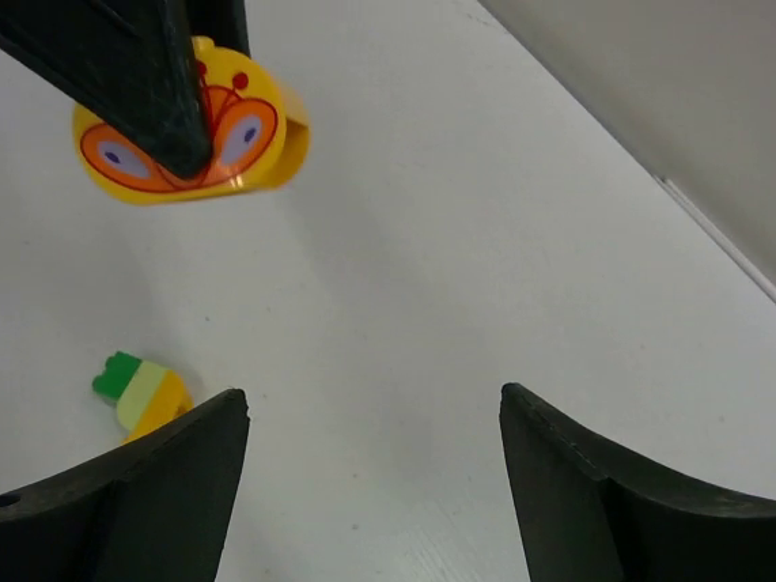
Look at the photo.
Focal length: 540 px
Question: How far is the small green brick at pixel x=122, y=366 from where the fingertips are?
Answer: About 0.281 m.

